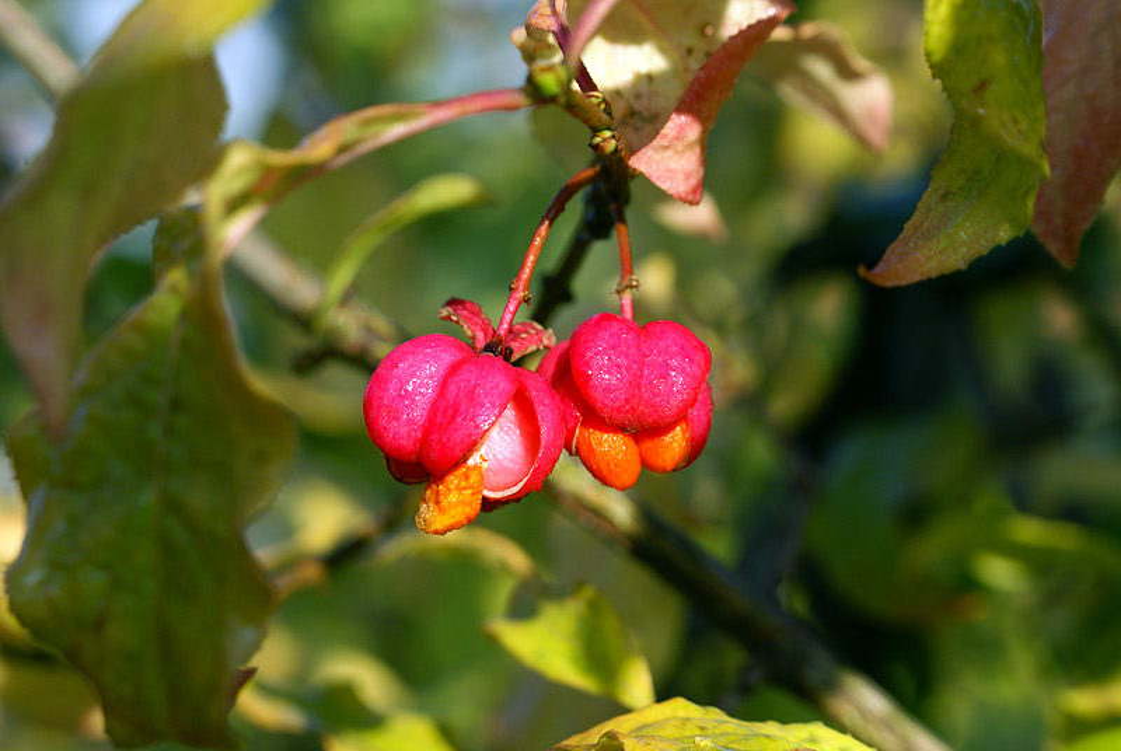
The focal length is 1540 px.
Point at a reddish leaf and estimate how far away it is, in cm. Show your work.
Pixel: (699, 116)
Edges: (659, 187), (778, 11)
Span in the image = √((778 − 659)² + (187 − 11)²) = 212 px
Real span ≈ 1.4 cm
Distance = focal length × real span ÷ span in the image = 1540 × 1.4 ÷ 212 = 10.2 cm
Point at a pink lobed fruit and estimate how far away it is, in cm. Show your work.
Pixel: (461, 428)
Edges: (374, 370), (544, 479)
Span in the image = √((544 − 374)² + (479 − 370)²) = 202 px
Real span ≈ 1.3 cm
Distance = focal length × real span ÷ span in the image = 1540 × 1.3 ÷ 202 = 9.9 cm
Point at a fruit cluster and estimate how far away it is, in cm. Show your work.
Pixel: (537, 409)
Edges: (369, 432), (708, 387)
Span in the image = √((708 − 369)² + (432 − 387)²) = 342 px
Real span ≈ 2.3 cm
Distance = focal length × real span ÷ span in the image = 1540 × 2.3 ÷ 342 = 10.4 cm
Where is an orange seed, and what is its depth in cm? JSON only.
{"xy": [451, 500], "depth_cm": 10.2}
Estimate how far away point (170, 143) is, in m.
0.093
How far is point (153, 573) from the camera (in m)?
0.099
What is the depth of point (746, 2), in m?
0.117
